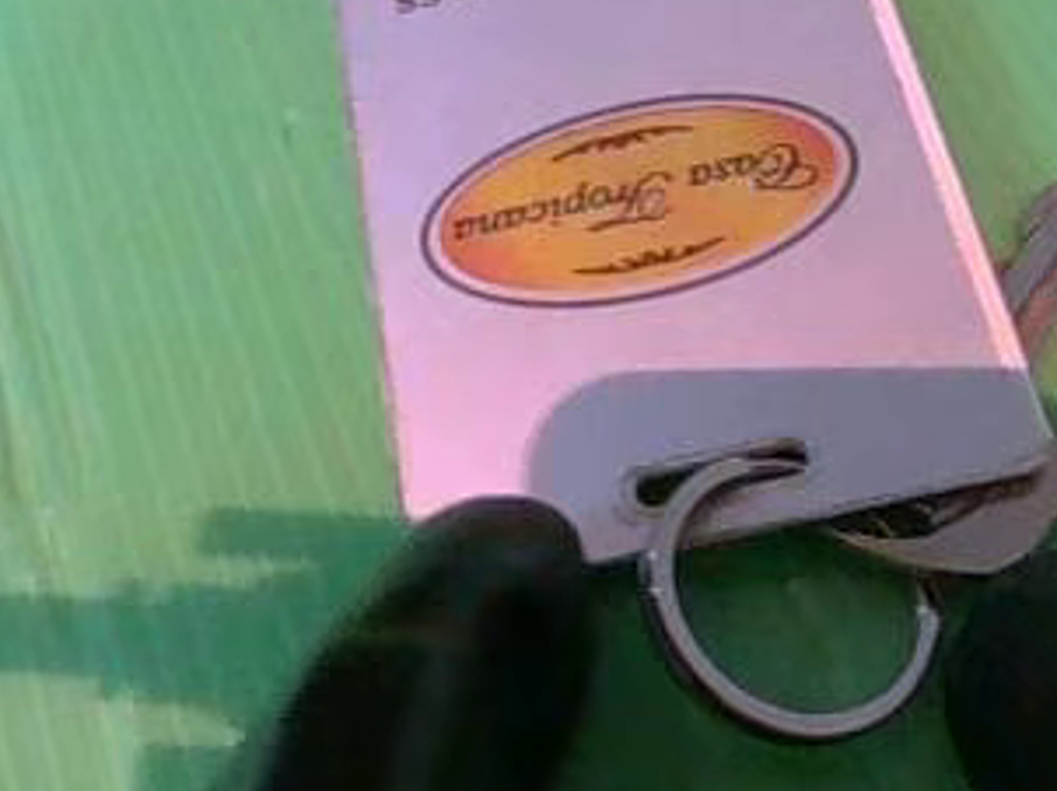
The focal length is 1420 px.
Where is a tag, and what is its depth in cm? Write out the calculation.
Position in the image: (670, 218)
Edges: (370, 247), (933, 117)
Span in pixels = √((933 - 370)² + (247 - 117)²) = 578 px
Actual span ≈ 5.0 cm
Distance from the camera = focal length · actual span / span in pixels = 1420 · 5.0 / 578 = 12.3 cm
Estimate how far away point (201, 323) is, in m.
0.128
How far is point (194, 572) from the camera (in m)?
0.117
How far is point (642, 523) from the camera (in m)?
0.107
